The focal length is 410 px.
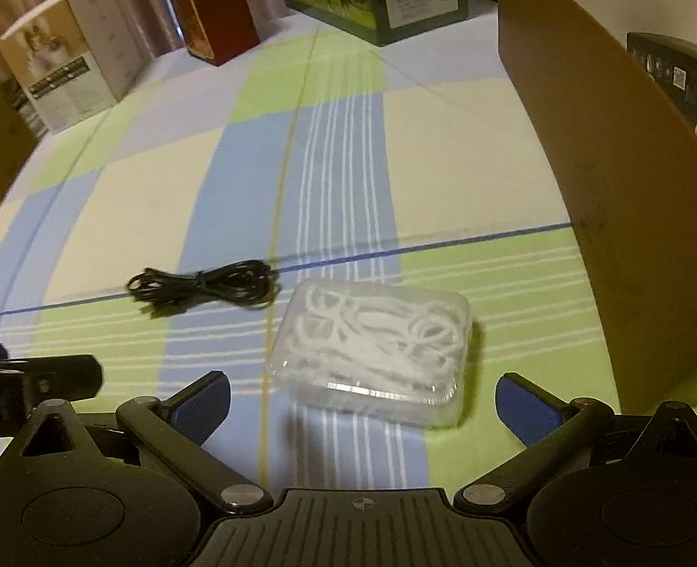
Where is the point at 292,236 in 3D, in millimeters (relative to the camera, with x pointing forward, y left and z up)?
(254, 35, 29)

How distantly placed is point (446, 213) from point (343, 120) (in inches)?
5.18

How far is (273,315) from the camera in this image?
0.225 m

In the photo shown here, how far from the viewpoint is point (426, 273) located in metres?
0.220

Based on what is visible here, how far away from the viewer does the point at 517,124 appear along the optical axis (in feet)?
0.896

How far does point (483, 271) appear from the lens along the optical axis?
0.213 metres

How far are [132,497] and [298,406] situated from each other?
0.142m

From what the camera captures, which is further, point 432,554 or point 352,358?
point 352,358

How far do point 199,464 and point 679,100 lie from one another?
1.191 ft

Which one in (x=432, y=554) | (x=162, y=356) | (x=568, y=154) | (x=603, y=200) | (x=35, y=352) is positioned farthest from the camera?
(x=35, y=352)

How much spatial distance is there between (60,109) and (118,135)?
16.4 cm

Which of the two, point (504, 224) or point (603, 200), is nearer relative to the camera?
point (603, 200)

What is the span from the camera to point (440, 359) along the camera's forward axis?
168 mm

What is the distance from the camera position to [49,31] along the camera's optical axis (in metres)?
0.339

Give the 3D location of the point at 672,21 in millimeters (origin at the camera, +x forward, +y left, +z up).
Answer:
(246, -316, 257)

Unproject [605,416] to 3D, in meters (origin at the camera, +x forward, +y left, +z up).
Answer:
(0.079, -0.060, -0.031)

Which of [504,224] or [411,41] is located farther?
[411,41]

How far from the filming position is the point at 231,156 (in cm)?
31.6

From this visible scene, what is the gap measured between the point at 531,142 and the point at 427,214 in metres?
0.102

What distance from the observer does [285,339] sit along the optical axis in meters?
0.188

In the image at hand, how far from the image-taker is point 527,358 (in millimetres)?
181

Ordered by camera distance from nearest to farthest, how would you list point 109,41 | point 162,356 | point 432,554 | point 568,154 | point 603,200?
point 432,554 → point 603,200 → point 568,154 → point 162,356 → point 109,41
